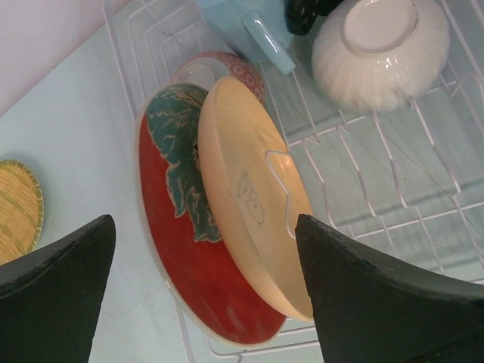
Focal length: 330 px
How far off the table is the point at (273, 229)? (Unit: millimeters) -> 99 millimeters
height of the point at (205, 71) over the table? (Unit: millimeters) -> 83 millimeters
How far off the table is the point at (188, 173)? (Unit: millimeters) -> 145 millimeters
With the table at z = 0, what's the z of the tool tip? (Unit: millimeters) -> 233 millimeters
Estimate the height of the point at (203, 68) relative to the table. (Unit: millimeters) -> 84 millimeters
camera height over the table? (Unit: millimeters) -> 371 millimeters
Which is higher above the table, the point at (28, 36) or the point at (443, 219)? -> The point at (28, 36)
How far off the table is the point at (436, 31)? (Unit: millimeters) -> 76 millimeters
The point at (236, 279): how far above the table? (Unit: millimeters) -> 127 millimeters
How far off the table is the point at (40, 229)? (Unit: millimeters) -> 19 millimeters
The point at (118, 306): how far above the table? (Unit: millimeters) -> 0 millimeters
